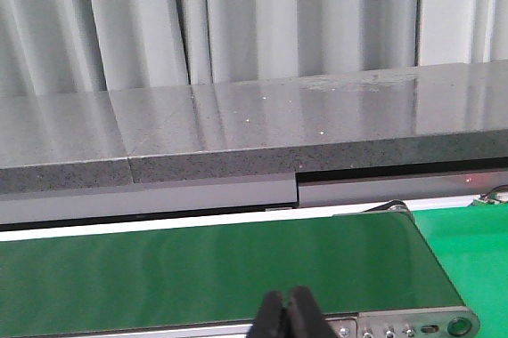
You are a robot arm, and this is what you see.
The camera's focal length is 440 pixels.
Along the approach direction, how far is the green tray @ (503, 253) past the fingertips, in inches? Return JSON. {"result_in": 12.7}
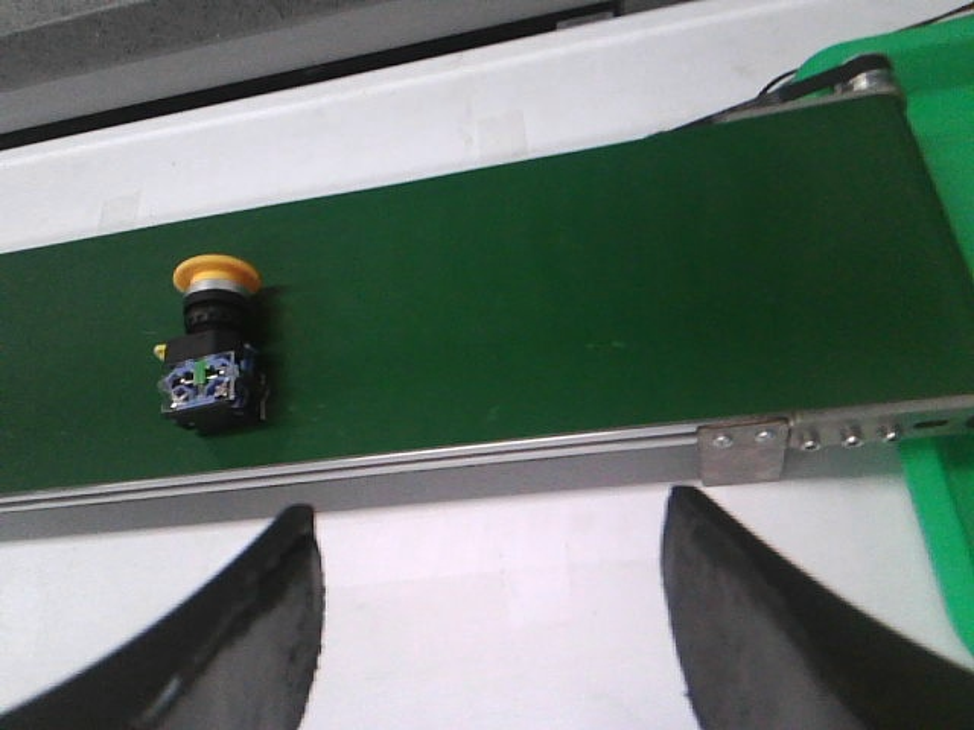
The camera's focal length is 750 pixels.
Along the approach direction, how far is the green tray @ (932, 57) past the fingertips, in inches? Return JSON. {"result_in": 12.7}
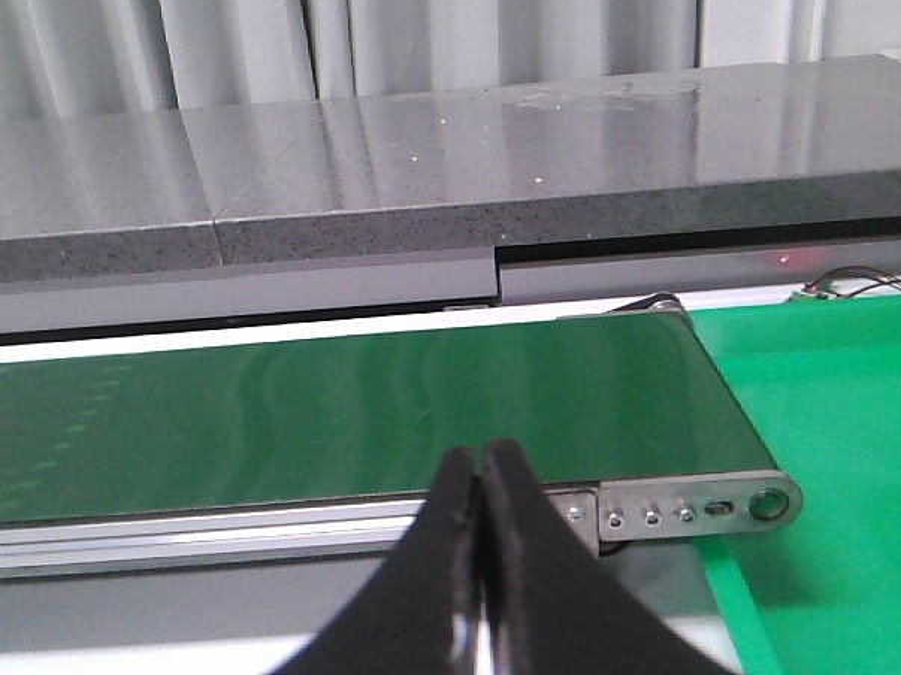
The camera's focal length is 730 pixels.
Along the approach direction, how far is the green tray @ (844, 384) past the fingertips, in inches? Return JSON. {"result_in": 12.7}
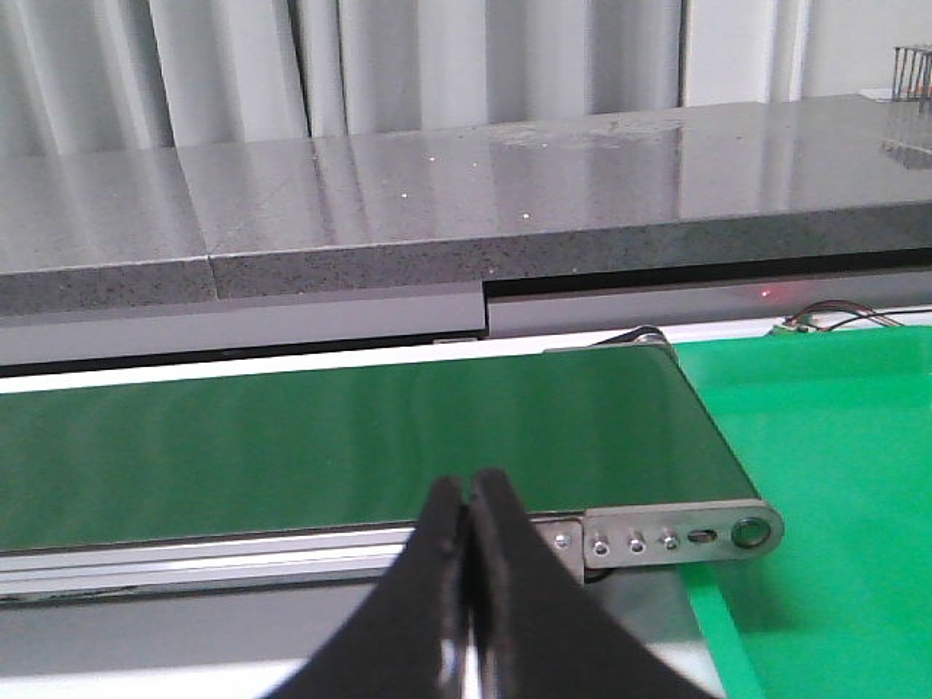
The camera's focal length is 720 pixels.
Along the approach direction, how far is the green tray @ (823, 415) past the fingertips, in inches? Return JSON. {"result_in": 12.7}
